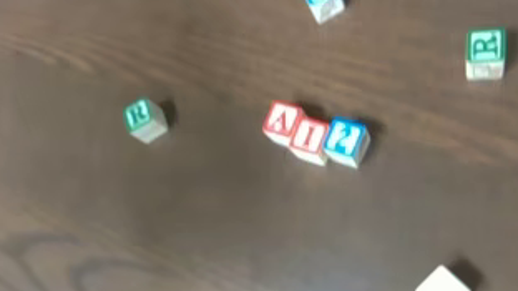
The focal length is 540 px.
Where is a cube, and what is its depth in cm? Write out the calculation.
Pixel: (487, 42)
Endpoints: (486, 30), (486, 78)
Size in the image = 78 - 30 = 48 px
True size ≈ 3.9 cm
Depth = focal length * true size / size in the image = 540 * 3.9 / 48 = 43.9 cm
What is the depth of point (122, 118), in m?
0.59
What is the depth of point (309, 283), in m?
0.48
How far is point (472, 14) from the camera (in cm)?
47.7
